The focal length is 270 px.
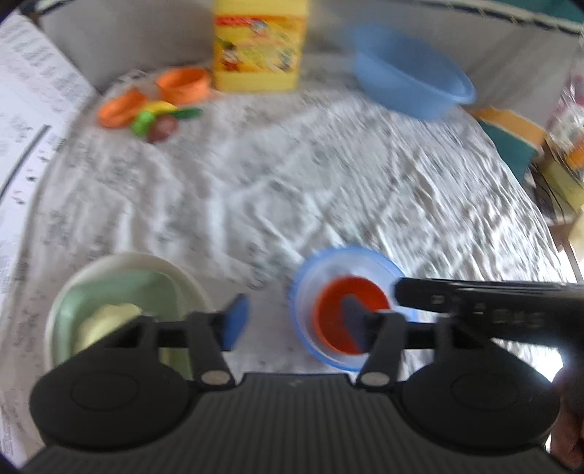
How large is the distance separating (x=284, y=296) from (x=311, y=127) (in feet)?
0.87

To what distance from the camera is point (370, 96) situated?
46.7 centimetres

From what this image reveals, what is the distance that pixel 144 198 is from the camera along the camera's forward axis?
0.939 ft

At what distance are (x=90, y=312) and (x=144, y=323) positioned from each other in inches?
7.40

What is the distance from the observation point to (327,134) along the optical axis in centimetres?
38.6

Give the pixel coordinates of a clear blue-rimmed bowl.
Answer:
(379, 265)

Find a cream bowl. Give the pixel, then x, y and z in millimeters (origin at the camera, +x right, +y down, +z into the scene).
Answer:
(160,265), at (-122, 29, 224)

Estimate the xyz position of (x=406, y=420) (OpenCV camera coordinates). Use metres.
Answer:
(0.024, 0.041, 0.045)

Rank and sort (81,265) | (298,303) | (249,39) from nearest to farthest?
(298,303) < (81,265) < (249,39)

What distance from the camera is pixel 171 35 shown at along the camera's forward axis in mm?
424

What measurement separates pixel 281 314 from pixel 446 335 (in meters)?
0.17

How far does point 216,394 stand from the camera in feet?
0.18

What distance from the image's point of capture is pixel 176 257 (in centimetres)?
24.9

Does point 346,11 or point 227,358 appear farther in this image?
point 346,11

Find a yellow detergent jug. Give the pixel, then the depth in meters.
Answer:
(259, 43), 0.359 meters

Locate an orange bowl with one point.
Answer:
[350, 291]

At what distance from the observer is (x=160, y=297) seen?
21.3cm

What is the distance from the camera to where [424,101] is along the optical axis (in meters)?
0.40

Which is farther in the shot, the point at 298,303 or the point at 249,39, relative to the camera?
the point at 249,39

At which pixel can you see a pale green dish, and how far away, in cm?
[120,291], 21.4 cm

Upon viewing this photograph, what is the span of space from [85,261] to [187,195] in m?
0.14

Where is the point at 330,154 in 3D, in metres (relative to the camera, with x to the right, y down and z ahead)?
(0.050, -0.111, 0.363)

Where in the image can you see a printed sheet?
(29, 109)
